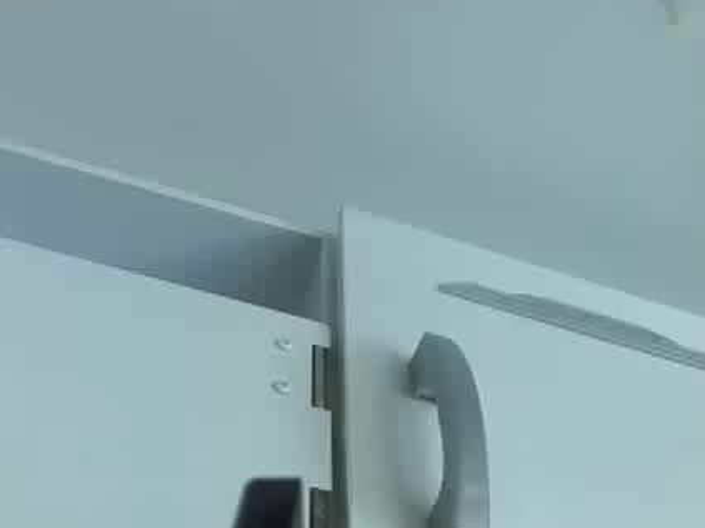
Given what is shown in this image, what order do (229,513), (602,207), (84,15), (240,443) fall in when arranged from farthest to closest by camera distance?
(602,207)
(84,15)
(240,443)
(229,513)

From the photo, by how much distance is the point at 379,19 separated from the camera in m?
0.610

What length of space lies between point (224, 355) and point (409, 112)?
0.706 feet

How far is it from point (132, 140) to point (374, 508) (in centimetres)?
28.7

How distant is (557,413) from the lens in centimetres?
49.4

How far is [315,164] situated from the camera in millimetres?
631

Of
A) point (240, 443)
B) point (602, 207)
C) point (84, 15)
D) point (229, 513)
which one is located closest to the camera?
point (229, 513)

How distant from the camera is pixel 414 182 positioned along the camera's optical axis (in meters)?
0.641

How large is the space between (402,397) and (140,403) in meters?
0.103

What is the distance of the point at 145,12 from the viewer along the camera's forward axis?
0.597 m

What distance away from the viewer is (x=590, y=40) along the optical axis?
628mm

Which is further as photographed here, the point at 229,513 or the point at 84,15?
the point at 84,15

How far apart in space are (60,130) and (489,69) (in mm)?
215

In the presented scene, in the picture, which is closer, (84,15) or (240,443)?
(240,443)

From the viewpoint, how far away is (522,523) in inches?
16.37

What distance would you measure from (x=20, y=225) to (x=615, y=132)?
0.306 meters

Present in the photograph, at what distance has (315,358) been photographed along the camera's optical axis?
1.584 ft

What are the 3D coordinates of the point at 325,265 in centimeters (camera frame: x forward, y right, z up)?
(58.4, -1.2, -0.1)

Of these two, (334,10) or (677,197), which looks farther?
(677,197)

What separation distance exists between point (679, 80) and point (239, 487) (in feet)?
1.201

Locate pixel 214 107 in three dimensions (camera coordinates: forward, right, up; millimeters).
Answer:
(616, -68, 77)

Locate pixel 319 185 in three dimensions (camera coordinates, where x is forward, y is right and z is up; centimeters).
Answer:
(63.4, -1.7, 4.0)

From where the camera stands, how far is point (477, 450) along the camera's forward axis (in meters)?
0.398
